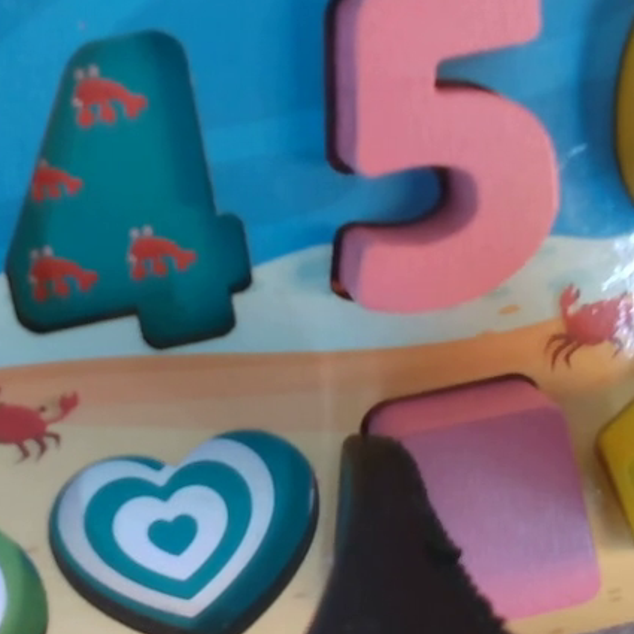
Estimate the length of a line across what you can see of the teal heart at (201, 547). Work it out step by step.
Physical size ~ 3.6 cm
Opposite edges: (65, 576), (315, 523)
Size in the image = sqrt((315 - 65)**2 + (576 - 523)**2) = 256 px
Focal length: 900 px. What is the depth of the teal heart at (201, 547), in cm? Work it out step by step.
Depth = focal length * physical size / size in the image = 900 * 3.6 / 256 = 12.7 cm
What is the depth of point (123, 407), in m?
0.119
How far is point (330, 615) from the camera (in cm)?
7.1
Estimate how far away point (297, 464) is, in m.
0.125
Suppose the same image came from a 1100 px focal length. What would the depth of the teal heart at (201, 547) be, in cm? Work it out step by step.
Depth = focal length * physical size / size in the image = 1100 * 3.6 / 256 = 15.5 cm
